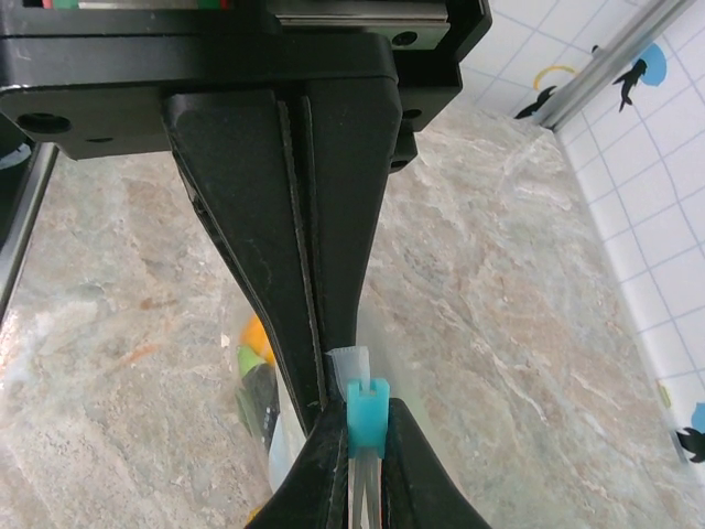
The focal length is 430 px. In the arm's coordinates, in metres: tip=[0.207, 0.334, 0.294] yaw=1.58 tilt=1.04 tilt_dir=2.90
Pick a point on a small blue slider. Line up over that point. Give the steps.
Small blue slider: at (368, 408)
Going straight down, the gripper lands at: (365, 422)
Gap right in the image ~ -0.005 m
Gap up in the image ~ 0.000 m
Image right, in the arm's axes = (cos(yaw), sin(yaw)) = (cos(1.58), sin(1.58)) = (-0.009, 1.000)
Image up, in the arm's axes = (-sin(yaw), cos(yaw)) = (-1.000, -0.009)
Move = gap right * image right + gap up * image up = -0.005 * (-0.009, 1.000) + 0.000 * (-1.000, -0.009) = (0.000, -0.005) m
New position = tip + move = (0.207, 0.334) + (0.000, -0.005) = (0.207, 0.329) m
Length of the move = sqrt(0.000**2 + (-0.005)**2) = 0.005 m
Lined up before moving (within 0.02 m)? 0.005 < 0.02, so yes
